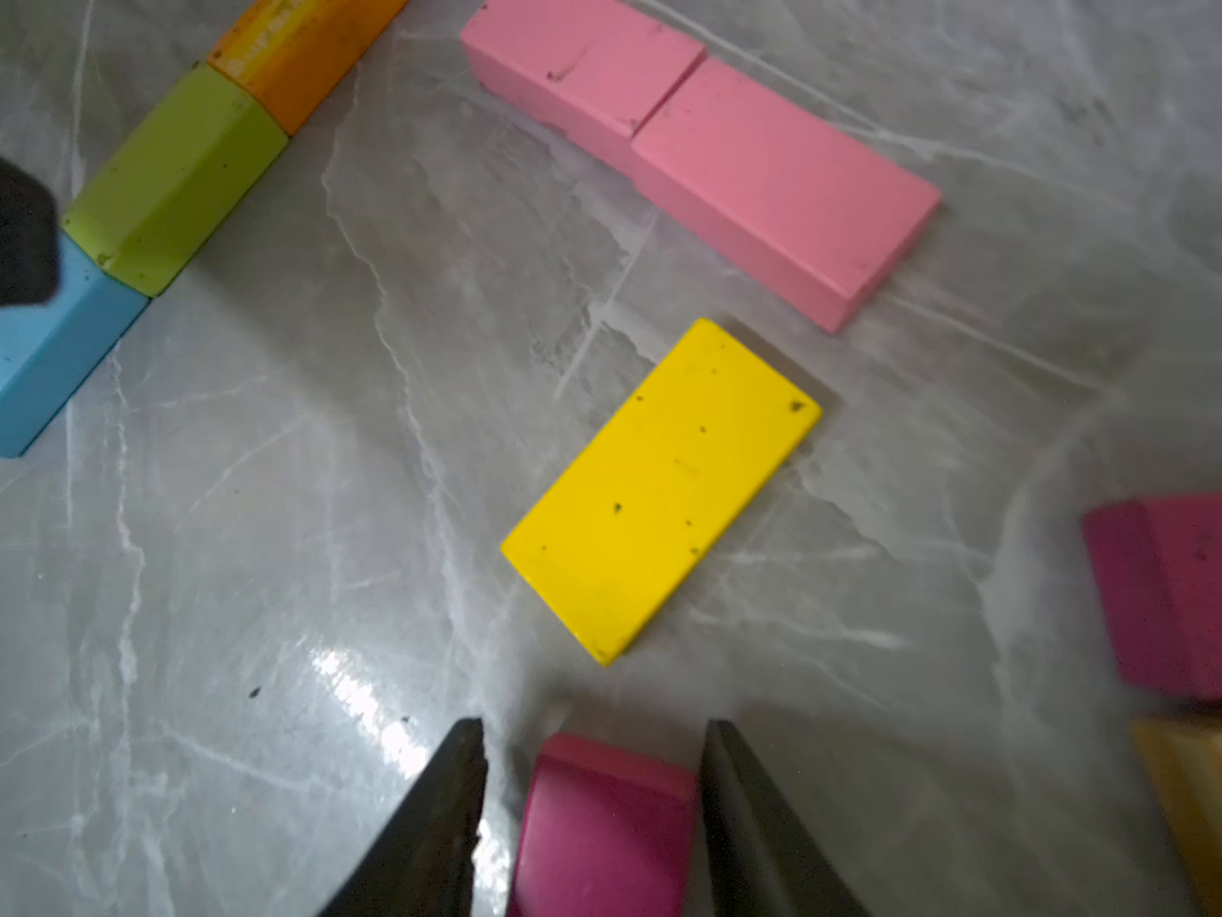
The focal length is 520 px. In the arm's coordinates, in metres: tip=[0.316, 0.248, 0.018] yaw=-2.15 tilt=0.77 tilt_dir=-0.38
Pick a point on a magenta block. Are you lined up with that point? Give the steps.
Magenta block: at (608, 826)
Where the gripper would land if lowered straight down: (596, 751)
Offset right in the image ≈ 0.004 m
Offset up in the image ≈ -0.008 m
Image right, in the arm's axes = (cos(yaw), sin(yaw)) = (cos(-2.15), sin(-2.15)) = (-0.547, -0.837)
Image up, in the arm's axes = (-sin(yaw), cos(yaw)) = (0.837, -0.547)
Move = offset right × image right + offset up × image up = 0.004 × (-0.547, -0.837) + (-0.008) × (0.837, -0.547) = (-0.009, 0.001) m
Goal = tip + move = (0.316, 0.248) + (-0.009, 0.001) = (0.307, 0.249) m
Length of the move = √((-0.009)² + 0.001²) = 0.009 m
Lined up (within 0.02 m)? 0.009 < 0.02, so yes
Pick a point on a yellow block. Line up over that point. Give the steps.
Yellow block: at (659, 491)
Where the gripper would land if lowered straight down: (596, 751)
Offset right in the image ≈ 0.013 m
Offset up in the image ≈ 0.044 m
Image right, in the arm's axes = (cos(yaw), sin(yaw)) = (cos(-2.15), sin(-2.15)) = (-0.547, -0.837)
Image up, in the arm's axes = (-sin(yaw), cos(yaw)) = (0.837, -0.547)
Move = offset right × image right + offset up × image up = 0.013 × (-0.547, -0.837) + 0.044 × (0.837, -0.547) = (0.030, -0.035) m
Goal = tip + move = (0.316, 0.248) + (0.030, -0.035) = (0.346, 0.213) m
Length of the move = √(0.030² + (-0.035)²) = 0.046 m
Lined up already (within 0.02 m)? 0.046 ≥ 0.02, so no
